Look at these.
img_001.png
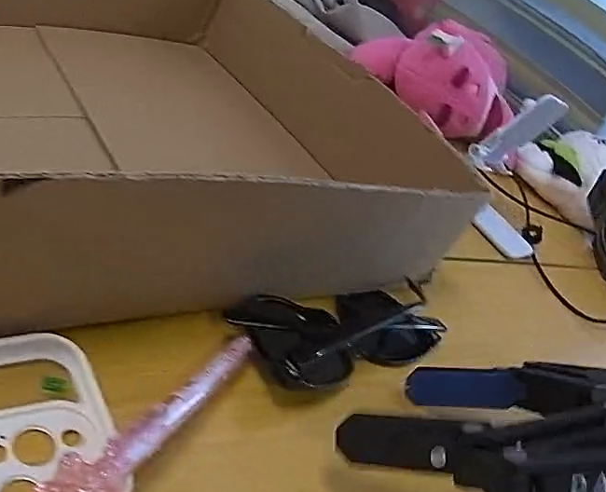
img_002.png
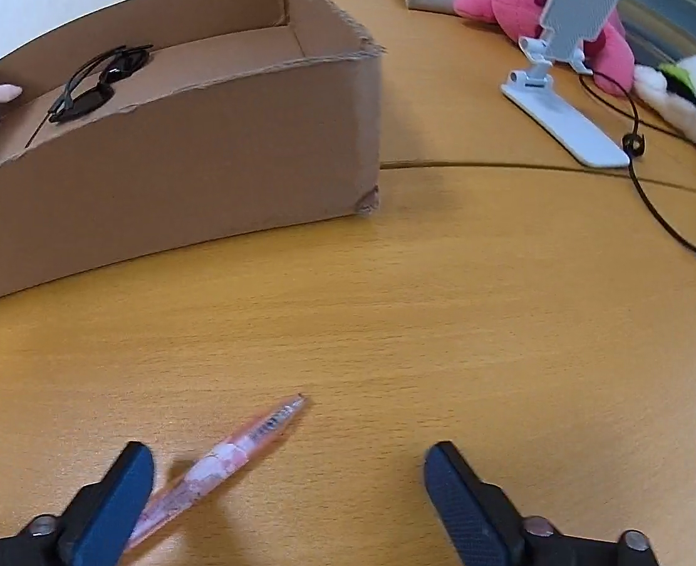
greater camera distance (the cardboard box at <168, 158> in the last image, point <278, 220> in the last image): Point <278, 220> in the last image.
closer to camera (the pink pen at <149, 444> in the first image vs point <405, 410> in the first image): The pink pen at <149, 444> in the first image.
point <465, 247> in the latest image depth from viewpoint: 6.9 inches.
